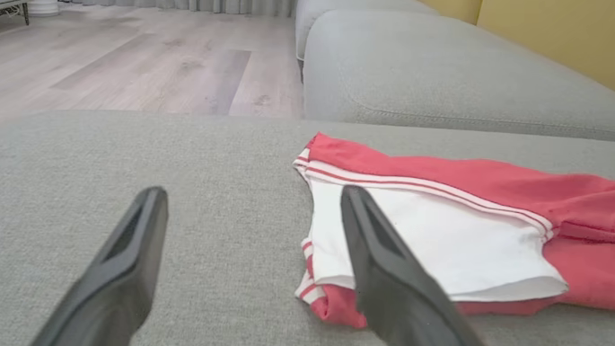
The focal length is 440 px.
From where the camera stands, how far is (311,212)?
0.315 m

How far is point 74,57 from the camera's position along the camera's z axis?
198.8 cm

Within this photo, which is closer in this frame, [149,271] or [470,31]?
[149,271]

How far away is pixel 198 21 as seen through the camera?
122.97 inches

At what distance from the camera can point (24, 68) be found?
175.8 cm

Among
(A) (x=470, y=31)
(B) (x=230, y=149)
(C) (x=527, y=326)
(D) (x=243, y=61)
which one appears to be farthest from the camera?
(D) (x=243, y=61)

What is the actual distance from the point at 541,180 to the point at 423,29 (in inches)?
38.43

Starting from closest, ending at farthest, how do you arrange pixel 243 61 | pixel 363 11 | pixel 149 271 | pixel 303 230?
pixel 149 271 → pixel 303 230 → pixel 363 11 → pixel 243 61

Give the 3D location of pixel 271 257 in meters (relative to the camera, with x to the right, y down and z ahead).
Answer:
(-0.022, 0.052, 0.268)

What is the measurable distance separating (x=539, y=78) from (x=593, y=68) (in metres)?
0.286

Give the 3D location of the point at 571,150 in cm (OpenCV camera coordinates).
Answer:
(27.2, -2.4, 48.6)

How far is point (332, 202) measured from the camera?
306mm

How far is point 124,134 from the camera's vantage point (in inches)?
16.36

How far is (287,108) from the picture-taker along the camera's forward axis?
5.358 ft

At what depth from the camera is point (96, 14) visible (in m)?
3.060

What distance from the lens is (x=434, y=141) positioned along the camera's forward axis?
1.523 ft

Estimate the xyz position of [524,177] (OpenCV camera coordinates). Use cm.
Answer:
(15.3, 0.3, 33.1)

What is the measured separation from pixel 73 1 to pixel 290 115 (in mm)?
2963

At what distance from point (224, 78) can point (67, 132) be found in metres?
1.529

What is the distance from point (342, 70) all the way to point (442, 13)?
1288 millimetres

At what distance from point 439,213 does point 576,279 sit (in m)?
0.080

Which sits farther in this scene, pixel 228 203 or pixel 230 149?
pixel 230 149

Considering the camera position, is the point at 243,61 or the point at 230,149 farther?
the point at 243,61
